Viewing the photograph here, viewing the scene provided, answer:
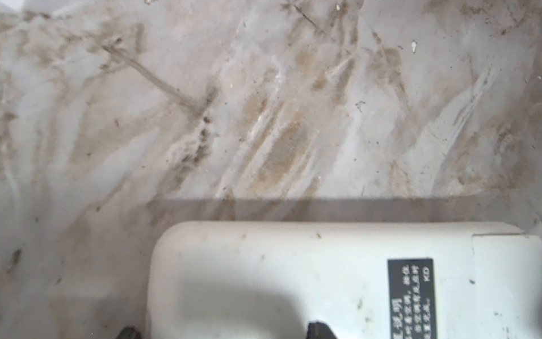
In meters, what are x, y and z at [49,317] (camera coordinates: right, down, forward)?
(-0.055, 0.034, 0.091)

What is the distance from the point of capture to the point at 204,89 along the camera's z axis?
113 mm

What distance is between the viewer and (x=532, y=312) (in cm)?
14.1

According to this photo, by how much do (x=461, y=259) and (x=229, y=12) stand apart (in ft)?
0.337

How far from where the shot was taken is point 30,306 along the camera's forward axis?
0.089m

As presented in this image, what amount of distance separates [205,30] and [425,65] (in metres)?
0.092

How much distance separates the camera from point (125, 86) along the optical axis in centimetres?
10.2

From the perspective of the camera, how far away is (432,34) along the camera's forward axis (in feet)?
0.529

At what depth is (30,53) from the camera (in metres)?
0.090

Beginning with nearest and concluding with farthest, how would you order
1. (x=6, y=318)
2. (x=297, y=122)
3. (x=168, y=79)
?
(x=6, y=318) < (x=168, y=79) < (x=297, y=122)

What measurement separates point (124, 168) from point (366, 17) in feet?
0.336

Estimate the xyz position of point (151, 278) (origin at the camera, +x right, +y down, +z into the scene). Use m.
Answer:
(-0.030, 0.024, 0.092)

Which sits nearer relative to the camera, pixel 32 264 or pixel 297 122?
pixel 32 264

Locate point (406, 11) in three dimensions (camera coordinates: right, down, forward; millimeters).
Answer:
(52, -59, 155)

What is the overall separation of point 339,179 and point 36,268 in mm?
94

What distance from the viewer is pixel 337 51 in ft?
0.452

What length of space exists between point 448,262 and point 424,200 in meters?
0.029

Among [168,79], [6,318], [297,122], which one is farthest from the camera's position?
[297,122]

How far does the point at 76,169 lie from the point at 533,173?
185mm

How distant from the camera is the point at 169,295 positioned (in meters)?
0.090

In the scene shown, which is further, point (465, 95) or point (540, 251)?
point (465, 95)

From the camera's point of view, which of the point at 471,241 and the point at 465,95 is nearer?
the point at 471,241

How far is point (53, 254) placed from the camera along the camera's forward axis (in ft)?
0.302
